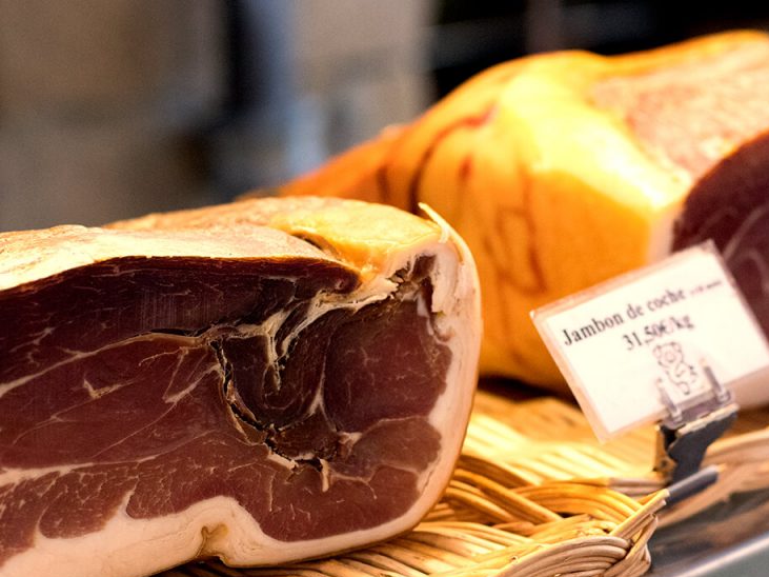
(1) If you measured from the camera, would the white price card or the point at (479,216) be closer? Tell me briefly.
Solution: Should be the white price card.
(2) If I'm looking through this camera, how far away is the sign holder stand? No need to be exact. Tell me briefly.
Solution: I'd say 75 cm.
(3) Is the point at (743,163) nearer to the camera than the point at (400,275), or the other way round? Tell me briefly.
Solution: The point at (400,275), it seems.
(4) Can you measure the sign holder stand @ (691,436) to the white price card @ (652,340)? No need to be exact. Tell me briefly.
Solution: Somewhere around 4 cm.
